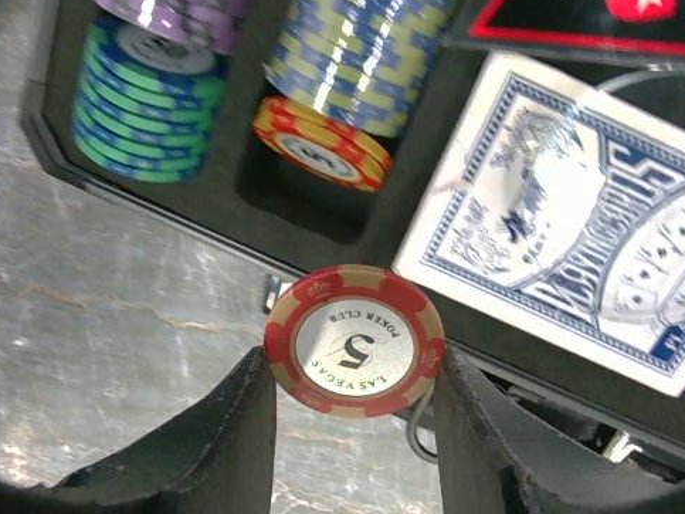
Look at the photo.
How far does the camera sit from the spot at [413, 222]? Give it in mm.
About 169mm from the camera.

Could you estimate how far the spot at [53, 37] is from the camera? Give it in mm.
180mm from the camera.

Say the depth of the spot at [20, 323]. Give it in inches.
11.1in or so.

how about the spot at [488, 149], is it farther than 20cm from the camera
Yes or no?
no

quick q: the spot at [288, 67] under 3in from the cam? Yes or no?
no

